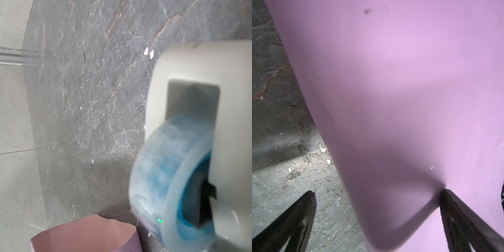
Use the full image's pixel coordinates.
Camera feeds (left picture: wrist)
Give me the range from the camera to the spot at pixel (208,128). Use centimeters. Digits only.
6.1
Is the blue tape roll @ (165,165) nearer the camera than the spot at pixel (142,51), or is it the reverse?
blue tape roll @ (165,165)
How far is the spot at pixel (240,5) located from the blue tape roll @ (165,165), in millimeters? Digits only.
85
